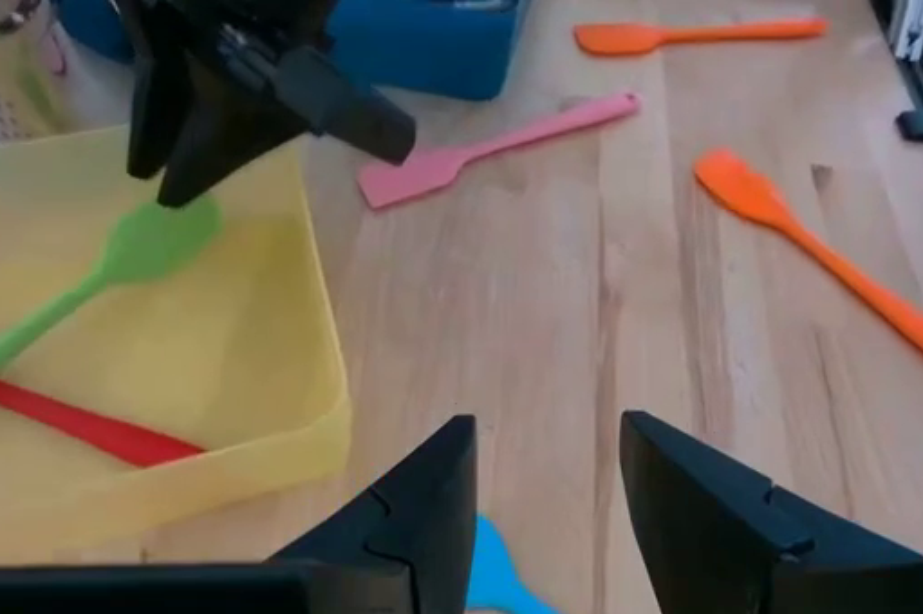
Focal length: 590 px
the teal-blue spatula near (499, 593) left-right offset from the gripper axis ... left 0.007 m
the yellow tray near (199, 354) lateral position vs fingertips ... left 0.157 m
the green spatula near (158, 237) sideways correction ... left 0.188 m
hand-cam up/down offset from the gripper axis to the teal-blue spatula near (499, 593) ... down 0.126 m
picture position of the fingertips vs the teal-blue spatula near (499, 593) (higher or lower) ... higher
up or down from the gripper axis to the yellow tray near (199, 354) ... down
